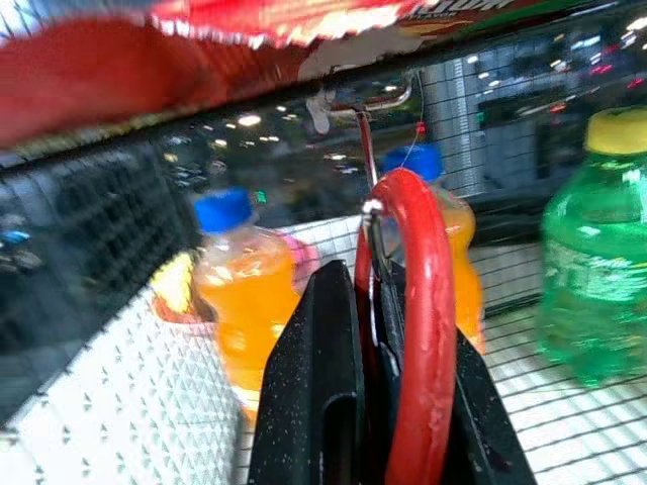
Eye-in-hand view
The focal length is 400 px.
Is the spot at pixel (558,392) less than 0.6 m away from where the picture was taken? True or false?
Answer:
True
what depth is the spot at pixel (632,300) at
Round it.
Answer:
About 0.22 m
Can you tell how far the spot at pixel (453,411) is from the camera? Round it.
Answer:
About 0.06 m
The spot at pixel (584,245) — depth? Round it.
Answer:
About 0.22 m
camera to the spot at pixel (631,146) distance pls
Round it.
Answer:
About 0.20 m
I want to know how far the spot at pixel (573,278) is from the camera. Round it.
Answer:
About 0.24 m
